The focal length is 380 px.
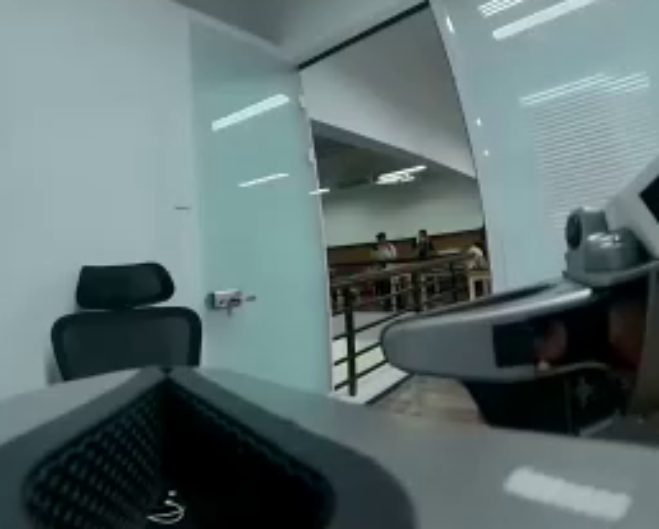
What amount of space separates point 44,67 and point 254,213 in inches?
46.74

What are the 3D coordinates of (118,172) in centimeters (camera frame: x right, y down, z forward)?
(-79.6, -34.4, 129.9)

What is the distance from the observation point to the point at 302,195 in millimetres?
2225

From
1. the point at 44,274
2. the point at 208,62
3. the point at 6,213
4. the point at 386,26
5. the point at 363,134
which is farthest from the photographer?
the point at 363,134

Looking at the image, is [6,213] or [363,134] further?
[363,134]

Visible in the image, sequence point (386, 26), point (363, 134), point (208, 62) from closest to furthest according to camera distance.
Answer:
1. point (208, 62)
2. point (386, 26)
3. point (363, 134)

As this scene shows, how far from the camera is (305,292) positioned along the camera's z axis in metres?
2.179

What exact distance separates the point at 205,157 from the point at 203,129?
145 mm

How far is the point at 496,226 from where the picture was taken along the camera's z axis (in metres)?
1.850

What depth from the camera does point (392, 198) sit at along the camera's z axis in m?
4.503

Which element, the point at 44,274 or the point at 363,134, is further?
the point at 363,134

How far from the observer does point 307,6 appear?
7.073ft

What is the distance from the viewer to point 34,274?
101.4 cm

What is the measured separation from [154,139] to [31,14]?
0.742 m

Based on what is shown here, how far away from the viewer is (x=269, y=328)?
1933 mm

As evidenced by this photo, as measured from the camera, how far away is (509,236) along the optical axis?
183.2 centimetres

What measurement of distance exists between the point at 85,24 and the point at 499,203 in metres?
2.002

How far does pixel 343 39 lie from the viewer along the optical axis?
210.7 centimetres

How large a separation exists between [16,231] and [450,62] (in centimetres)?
206.9

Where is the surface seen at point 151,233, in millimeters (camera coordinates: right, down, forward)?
(-694, -107, 1424)

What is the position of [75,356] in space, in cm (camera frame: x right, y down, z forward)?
(-75.2, 32.4, 102.5)

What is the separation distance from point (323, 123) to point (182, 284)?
188.4 centimetres

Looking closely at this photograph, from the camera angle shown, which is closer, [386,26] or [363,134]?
[386,26]
